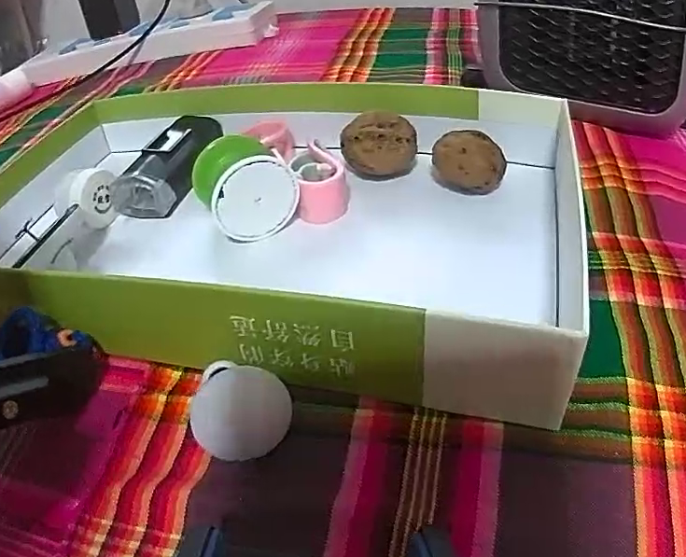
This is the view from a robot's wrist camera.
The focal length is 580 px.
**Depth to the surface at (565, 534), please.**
4.6 inches

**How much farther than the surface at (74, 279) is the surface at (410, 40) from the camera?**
10.6 inches

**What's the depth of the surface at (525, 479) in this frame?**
5.1 inches

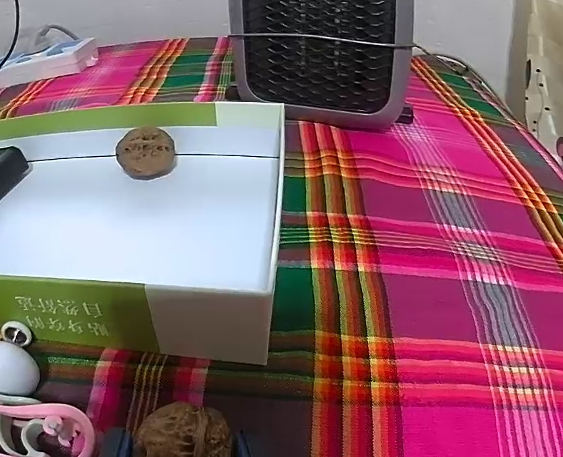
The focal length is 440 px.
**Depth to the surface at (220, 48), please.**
18.6 inches

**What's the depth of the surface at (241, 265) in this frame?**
7.2 inches

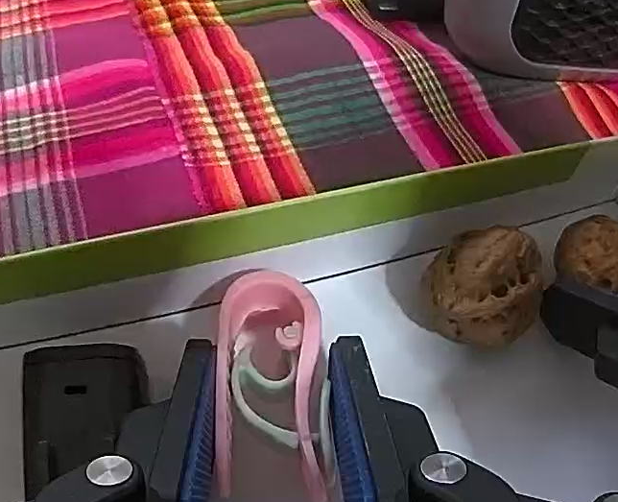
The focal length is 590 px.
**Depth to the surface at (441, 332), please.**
5.6 inches

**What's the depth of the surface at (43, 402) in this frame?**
4.1 inches

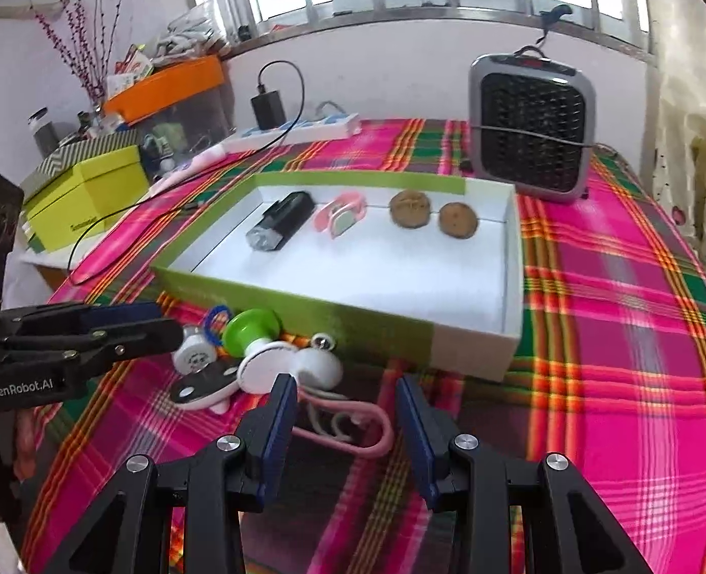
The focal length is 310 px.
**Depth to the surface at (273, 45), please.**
19.6 inches

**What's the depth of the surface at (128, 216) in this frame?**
15.7 inches

